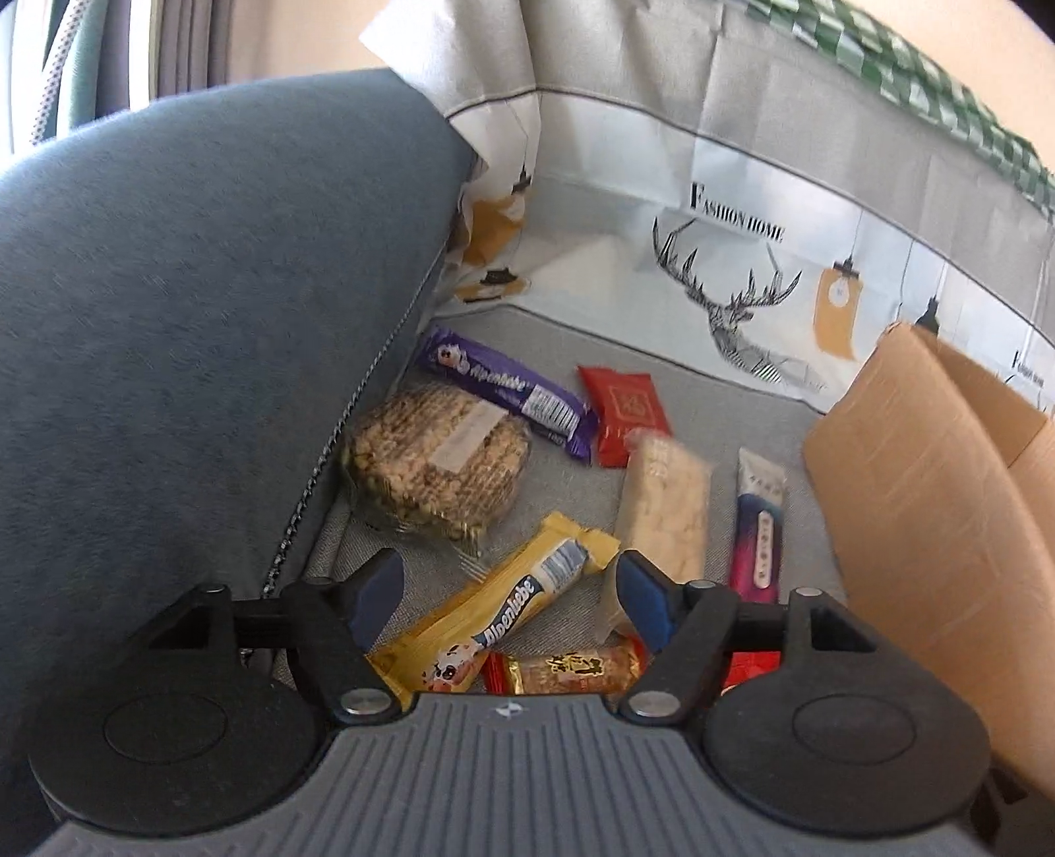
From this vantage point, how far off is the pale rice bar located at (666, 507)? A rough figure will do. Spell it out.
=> twenty-two centimetres
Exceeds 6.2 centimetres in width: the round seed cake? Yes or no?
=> yes
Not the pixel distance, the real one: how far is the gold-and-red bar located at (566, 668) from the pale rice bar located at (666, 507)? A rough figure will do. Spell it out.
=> nine centimetres
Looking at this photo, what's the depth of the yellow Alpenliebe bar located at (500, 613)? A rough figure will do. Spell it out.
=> seventeen centimetres
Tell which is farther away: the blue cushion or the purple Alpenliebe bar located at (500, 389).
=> the purple Alpenliebe bar
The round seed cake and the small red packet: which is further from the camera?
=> the small red packet
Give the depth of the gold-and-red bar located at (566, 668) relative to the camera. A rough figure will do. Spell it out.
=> seventeen centimetres
